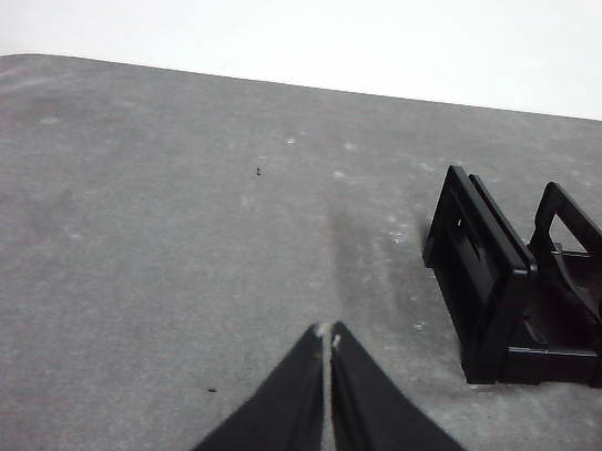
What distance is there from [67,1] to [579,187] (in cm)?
64.9

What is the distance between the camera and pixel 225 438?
77 millimetres

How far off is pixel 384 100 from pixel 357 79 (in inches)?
1.86

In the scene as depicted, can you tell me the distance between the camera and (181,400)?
25.3cm

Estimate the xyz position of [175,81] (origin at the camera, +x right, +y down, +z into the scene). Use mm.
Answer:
(-161, -186, 657)

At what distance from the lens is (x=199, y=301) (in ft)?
1.029

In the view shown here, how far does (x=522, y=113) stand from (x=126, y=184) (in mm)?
559

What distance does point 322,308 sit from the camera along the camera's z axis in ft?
1.049

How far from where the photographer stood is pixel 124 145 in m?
0.485

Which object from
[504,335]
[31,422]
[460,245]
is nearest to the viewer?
[31,422]

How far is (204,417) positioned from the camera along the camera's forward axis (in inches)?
9.69

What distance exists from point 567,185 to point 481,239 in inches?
11.96

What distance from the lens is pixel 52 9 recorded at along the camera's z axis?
655 mm

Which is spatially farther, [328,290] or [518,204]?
[518,204]

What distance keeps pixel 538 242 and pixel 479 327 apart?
123 mm

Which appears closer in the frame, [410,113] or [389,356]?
[389,356]

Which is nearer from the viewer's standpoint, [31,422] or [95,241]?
[31,422]

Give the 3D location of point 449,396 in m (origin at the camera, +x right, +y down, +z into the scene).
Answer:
(0.080, 0.092, 0.270)

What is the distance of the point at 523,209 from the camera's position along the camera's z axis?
18.25 inches

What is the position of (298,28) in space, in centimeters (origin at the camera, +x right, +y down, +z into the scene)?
(-0.3, -25.9, 65.9)

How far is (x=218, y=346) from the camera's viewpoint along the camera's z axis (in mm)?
285

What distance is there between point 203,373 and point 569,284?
0.775ft

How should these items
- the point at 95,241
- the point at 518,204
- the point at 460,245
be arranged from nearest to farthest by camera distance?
the point at 460,245 < the point at 95,241 < the point at 518,204
